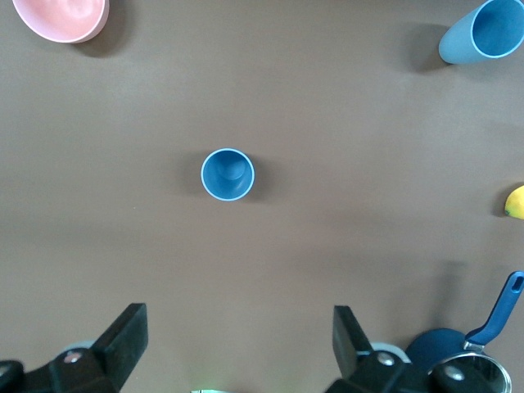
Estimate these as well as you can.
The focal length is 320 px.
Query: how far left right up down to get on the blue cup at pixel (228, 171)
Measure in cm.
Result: left by 5 centimeters, up by 6 centimeters
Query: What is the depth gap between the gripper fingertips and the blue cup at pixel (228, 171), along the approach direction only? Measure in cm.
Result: about 42 centimeters
